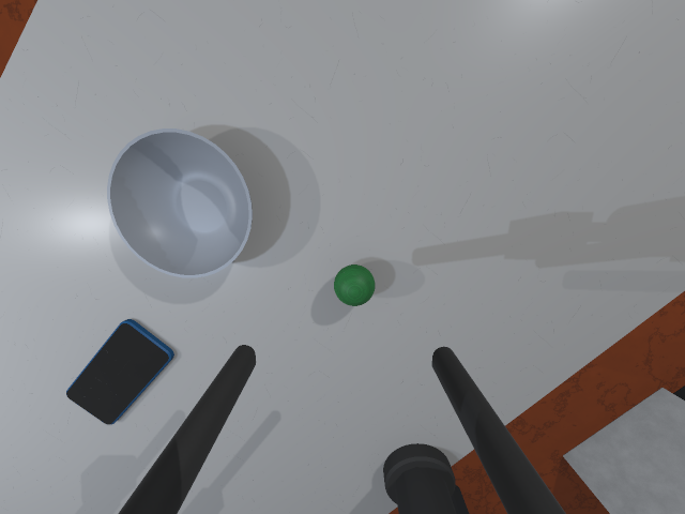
Tell me the distance from the viewpoint to the bowl at (179, 202). Tell me briefly. Looks like 10.5 inches.
the depth at the phone at (120, 372)? Answer in a sentence. Its depth is about 12.3 inches.
how far away is the bowl at (179, 202) from the ball at (354, 285)
Tell me briefly. Looks like 8.0 inches.
